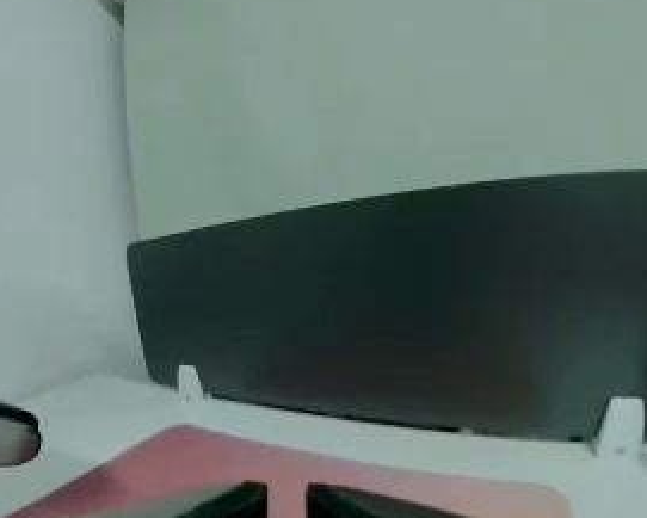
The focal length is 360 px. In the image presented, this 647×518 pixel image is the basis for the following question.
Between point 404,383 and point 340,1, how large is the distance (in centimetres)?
59.3

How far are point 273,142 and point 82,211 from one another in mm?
460

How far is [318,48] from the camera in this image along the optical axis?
574 mm

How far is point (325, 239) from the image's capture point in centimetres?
38.2

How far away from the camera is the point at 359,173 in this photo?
563 mm

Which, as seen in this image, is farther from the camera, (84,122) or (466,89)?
(84,122)

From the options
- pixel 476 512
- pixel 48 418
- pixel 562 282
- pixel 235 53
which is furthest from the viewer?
pixel 235 53

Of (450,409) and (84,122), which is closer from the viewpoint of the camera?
(450,409)

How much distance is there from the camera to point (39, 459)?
0.325 meters

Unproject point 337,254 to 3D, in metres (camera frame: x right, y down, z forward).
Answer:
(0.015, -0.005, 0.378)

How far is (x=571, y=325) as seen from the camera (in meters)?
0.289

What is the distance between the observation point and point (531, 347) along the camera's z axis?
30.6cm

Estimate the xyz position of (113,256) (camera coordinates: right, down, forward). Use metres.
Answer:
(-0.488, -0.014, 0.762)

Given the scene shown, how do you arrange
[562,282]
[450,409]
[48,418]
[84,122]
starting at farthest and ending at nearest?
[84,122] > [48,418] > [450,409] > [562,282]

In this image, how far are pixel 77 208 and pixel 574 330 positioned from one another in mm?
878

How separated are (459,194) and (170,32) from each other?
2.453ft

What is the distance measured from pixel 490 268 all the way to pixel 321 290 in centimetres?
17.2

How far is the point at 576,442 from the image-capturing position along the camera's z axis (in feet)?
0.983

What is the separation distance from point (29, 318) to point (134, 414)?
0.342 m

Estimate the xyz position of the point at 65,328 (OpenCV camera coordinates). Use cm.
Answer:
(-54.1, 13.6, 63.7)

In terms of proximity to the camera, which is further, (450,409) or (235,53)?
(235,53)

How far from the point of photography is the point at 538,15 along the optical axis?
1.438 feet

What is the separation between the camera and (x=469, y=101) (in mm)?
490
